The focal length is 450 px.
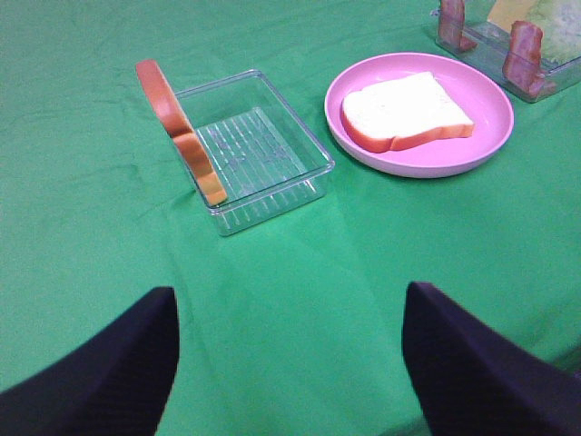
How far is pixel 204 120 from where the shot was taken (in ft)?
1.821

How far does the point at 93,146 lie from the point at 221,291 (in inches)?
10.44

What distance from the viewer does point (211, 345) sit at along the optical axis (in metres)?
0.372

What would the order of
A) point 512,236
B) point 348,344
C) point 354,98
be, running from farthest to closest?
point 354,98
point 512,236
point 348,344

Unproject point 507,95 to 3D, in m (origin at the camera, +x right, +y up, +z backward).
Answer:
(0.277, 0.129, -0.572)

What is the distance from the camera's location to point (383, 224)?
1.464 feet

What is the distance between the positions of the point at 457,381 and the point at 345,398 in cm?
27.8

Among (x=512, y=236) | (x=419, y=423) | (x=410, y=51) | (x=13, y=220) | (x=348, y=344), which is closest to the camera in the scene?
(x=419, y=423)

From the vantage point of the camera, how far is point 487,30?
26.37 inches

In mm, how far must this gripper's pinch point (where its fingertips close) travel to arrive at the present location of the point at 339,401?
254

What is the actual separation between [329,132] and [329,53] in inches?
6.94

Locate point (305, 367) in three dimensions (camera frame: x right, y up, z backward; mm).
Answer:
(13, -134, -357)

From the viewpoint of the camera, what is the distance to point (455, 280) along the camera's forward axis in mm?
403

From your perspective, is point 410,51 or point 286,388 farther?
point 410,51

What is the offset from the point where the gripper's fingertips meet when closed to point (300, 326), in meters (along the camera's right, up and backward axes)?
(0.010, -0.077, -0.259)

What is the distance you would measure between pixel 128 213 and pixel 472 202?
356 millimetres

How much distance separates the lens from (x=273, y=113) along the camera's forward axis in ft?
1.766

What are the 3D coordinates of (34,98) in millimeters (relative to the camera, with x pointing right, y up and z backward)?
(-344, 135, -612)

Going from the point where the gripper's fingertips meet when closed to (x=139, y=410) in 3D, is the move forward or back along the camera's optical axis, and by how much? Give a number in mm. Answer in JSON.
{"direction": "back", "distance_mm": 28}

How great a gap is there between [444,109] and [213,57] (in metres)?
0.339

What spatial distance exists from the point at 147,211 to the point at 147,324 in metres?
0.394

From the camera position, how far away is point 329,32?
2.278 feet

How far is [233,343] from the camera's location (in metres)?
0.372

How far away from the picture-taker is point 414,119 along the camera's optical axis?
0.509 metres

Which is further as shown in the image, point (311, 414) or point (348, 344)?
point (348, 344)

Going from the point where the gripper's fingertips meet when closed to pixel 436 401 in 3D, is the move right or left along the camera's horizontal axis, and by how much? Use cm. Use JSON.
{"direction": "right", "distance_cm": 3.3}
